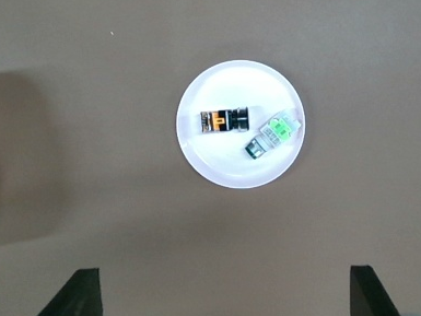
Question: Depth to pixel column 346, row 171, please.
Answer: About 61.0 cm from the camera.

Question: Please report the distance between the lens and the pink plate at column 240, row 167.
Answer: The pink plate at column 240, row 167 sits about 62.6 cm away.

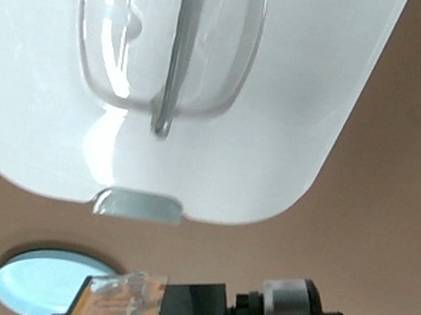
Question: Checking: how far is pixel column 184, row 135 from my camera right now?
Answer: Maybe 35.8 cm.

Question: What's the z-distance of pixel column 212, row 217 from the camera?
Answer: The depth is 41.8 cm.

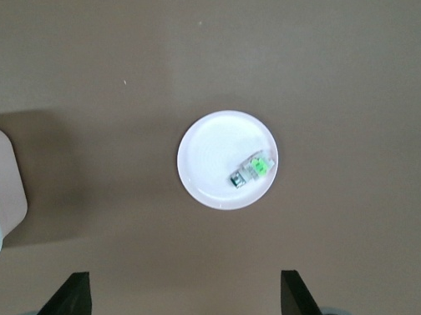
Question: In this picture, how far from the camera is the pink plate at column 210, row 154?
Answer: Close to 60.2 cm.

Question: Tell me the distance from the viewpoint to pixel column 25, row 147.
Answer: The depth is 59.6 cm.

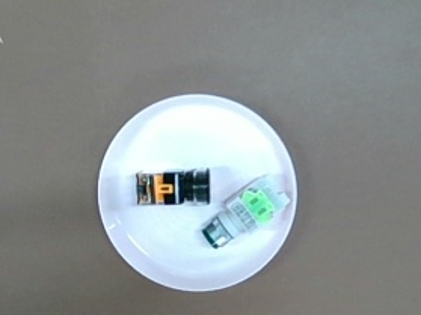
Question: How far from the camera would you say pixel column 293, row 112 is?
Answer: Depth: 55.3 cm.

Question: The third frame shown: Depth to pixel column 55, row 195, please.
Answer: Approximately 61.6 cm.

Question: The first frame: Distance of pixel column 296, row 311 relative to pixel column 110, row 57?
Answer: approx 47.3 cm

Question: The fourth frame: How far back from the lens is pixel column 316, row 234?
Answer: Approximately 55.9 cm.

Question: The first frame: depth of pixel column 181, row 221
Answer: Looks like 65.5 cm.

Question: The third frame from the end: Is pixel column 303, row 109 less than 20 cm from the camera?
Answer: Nope.

